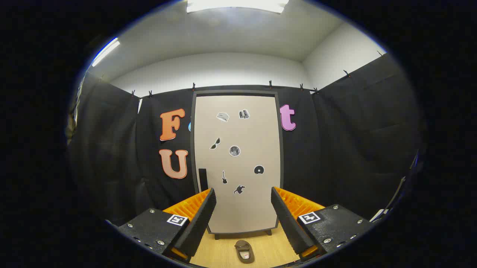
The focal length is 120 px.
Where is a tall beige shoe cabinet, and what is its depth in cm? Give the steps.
Location: (238, 160)
Opposite edges: (194, 163), (281, 161)
Apparent size = sqrt((281 - 194)^2 + (163 - 161)^2) = 87 px
Actual size ≈ 33.4 cm
Distance from the camera = focal length * actual size / apparent size = 120 * 33.4 / 87 = 46.1 cm
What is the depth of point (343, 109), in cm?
77.0
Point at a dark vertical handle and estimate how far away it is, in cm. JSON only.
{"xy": [202, 179], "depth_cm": 40.7}
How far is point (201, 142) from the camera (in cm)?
43.8
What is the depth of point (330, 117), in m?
0.92
